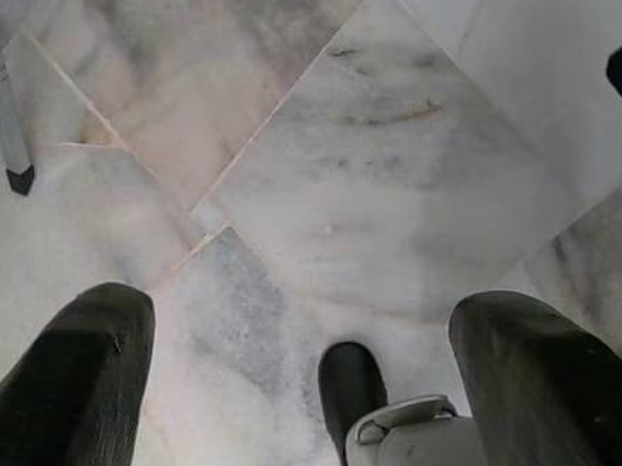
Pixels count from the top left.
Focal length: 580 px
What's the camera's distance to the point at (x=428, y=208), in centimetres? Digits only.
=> 66.0
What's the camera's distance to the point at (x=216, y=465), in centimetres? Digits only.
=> 61.7
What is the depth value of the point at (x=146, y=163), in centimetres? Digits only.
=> 66.3
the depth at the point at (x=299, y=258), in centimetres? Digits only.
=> 64.9
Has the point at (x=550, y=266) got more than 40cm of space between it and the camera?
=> Yes.
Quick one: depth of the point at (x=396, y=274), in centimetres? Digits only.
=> 64.9
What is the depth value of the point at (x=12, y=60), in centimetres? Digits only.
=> 67.8
